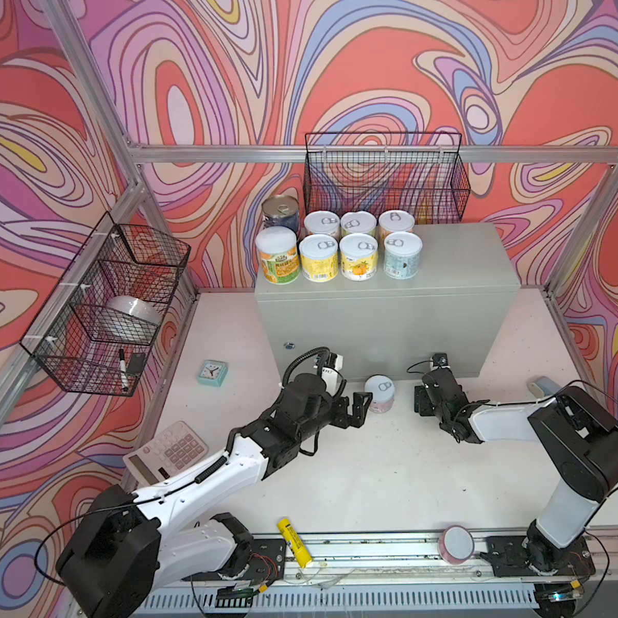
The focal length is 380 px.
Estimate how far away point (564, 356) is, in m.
1.087
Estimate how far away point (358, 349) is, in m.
1.029
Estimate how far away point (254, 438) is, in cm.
58.8
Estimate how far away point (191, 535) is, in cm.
56.8
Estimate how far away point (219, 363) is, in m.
1.022
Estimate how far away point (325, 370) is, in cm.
72.0
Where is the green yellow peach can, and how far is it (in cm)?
(280, 271), 72.8 cm
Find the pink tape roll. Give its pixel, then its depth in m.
(456, 545), 0.726 m
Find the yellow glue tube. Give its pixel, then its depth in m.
(291, 535), 0.758 m
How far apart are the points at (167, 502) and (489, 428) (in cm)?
50.8
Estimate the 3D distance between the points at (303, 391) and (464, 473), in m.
0.469
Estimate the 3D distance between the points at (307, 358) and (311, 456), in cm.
20.3
